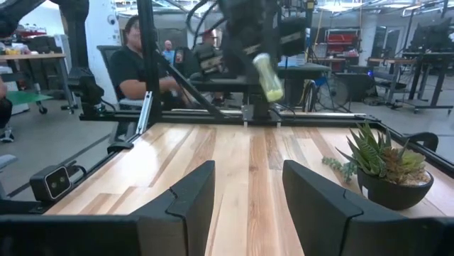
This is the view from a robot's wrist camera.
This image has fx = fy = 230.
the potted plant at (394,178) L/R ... Right
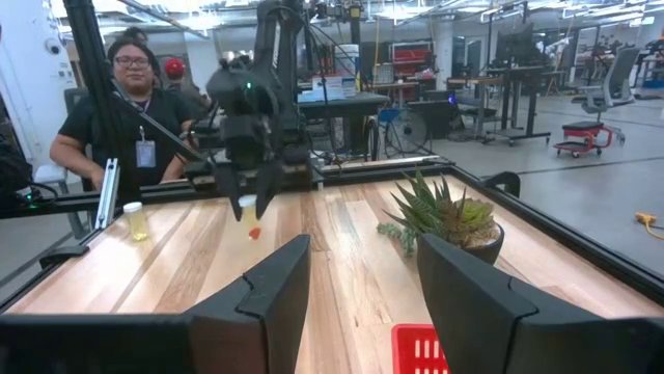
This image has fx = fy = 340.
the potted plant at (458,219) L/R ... Right
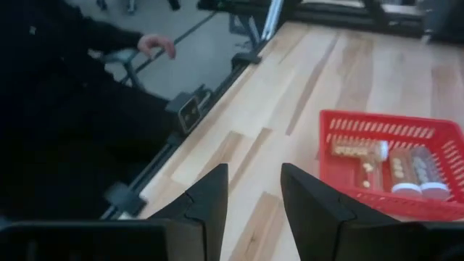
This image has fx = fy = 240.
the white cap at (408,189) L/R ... Right
